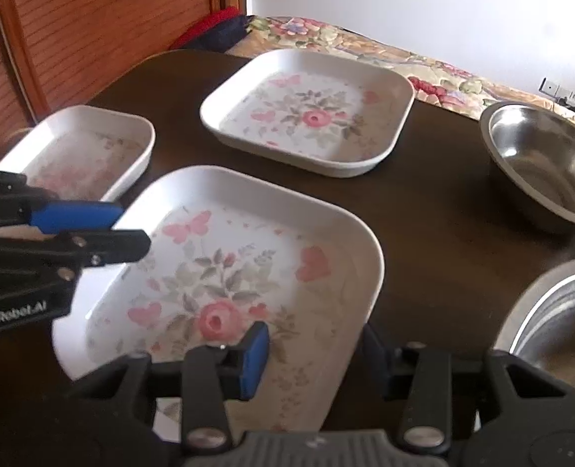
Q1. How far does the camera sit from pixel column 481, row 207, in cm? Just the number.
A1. 22.7

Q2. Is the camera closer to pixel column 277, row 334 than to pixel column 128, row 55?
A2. yep

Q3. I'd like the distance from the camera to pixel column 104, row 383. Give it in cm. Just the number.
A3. 7.5

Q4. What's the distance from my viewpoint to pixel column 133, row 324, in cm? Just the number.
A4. 16.9

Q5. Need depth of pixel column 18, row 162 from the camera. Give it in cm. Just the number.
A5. 24.8

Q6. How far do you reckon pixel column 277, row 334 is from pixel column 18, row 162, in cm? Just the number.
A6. 26.2

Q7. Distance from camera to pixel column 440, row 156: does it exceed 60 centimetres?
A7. nope

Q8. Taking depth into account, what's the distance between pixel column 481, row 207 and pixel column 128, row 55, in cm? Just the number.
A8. 94.5

